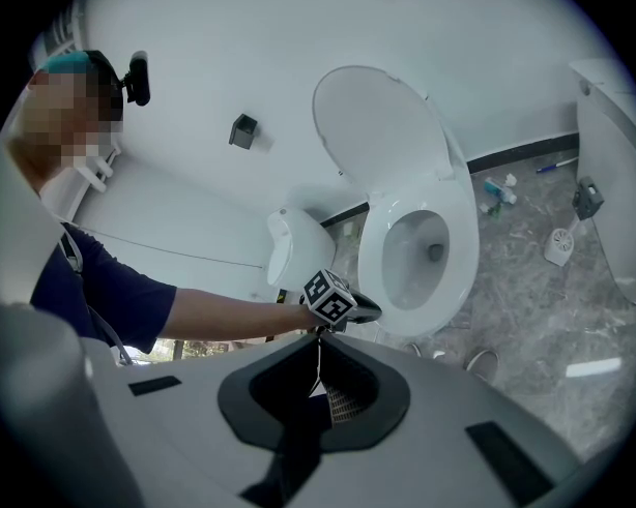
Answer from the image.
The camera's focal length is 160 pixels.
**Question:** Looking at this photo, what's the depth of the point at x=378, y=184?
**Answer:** ~52.8 centimetres

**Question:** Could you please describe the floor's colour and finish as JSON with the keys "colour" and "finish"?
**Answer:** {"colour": "grey", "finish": "shiny, marble-like"}

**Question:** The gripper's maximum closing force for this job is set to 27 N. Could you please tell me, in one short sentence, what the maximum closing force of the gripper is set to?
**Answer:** The gripper's maximum closing force is set to 27 N.

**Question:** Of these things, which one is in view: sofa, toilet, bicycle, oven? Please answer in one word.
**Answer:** Toilet

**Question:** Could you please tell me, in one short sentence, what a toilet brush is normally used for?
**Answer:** It is normally used for scrubbing the inside of a toilet bowl clean.

